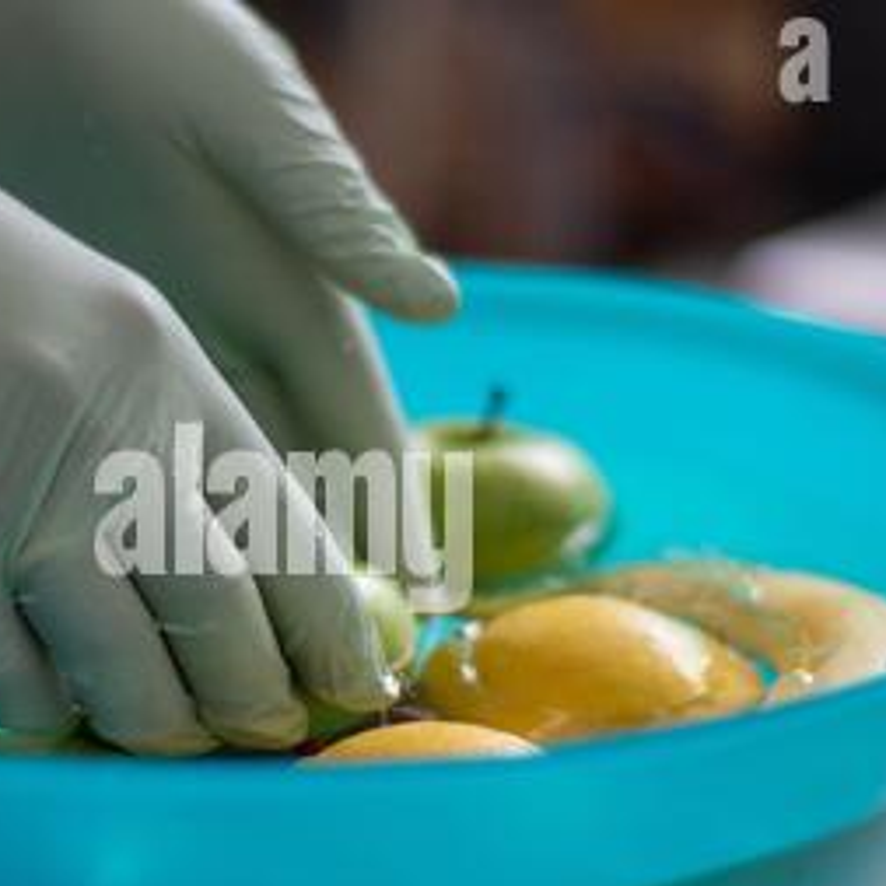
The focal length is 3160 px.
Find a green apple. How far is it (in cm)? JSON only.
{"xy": [520, 499], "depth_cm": 90.3}
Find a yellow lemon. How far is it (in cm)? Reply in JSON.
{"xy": [586, 670], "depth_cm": 76.0}
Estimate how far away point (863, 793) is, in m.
0.651
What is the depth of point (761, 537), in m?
0.919
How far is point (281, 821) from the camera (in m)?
0.610
